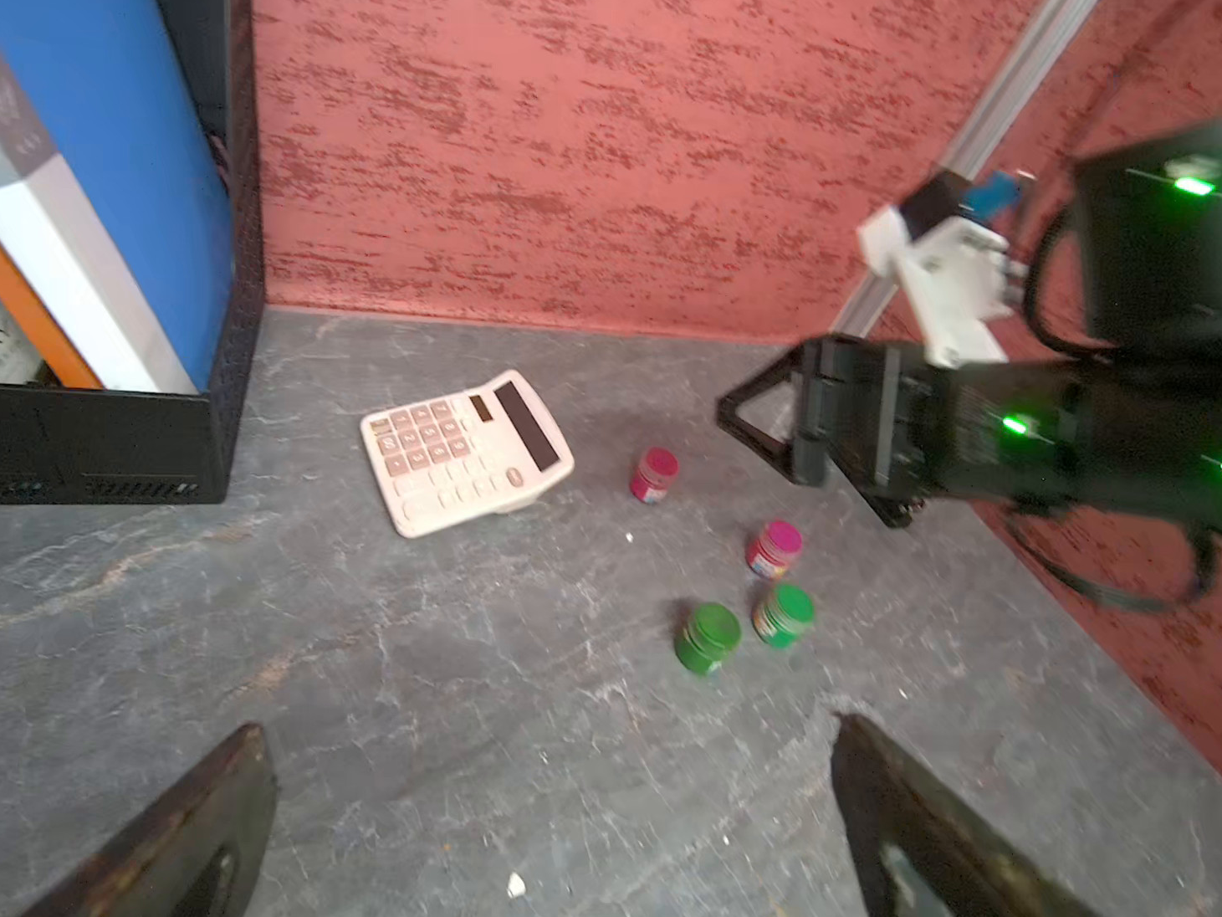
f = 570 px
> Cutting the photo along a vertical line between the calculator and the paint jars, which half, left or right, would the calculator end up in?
left
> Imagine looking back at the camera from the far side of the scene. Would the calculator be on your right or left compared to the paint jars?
right
